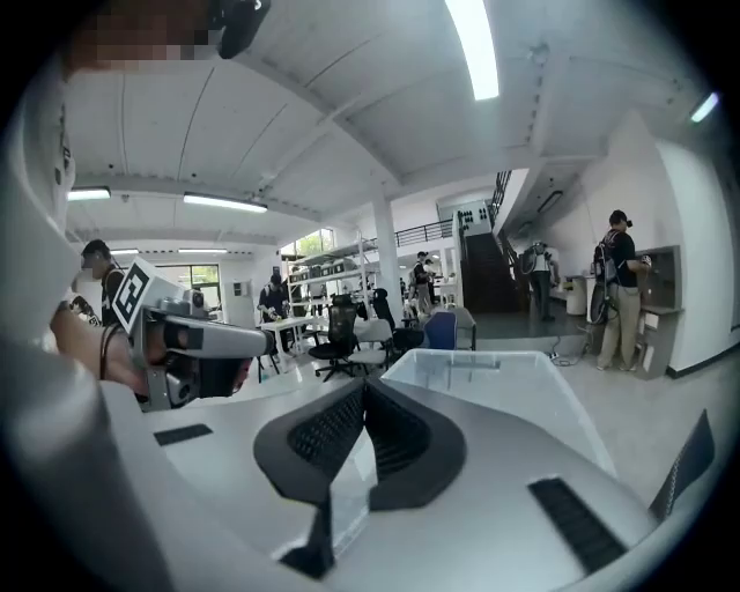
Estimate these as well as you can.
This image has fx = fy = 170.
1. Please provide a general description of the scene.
The photo shows a wide, fisheye view of a bright indoor workspace with several people standing at different stations. Tables, chairs and a shelving unit occupy the middle of the room, and a staircase rises at the back. A gripper is visible in the foreground, and another device bearing a square black-and-white marker is on the left.
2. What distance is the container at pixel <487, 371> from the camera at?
46 cm
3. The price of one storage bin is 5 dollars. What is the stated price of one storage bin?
The stated price of one storage bin is 5 dollars.
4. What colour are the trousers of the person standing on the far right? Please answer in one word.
Beige
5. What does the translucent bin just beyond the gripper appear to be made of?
Clear plastic
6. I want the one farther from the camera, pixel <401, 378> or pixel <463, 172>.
pixel <463, 172>
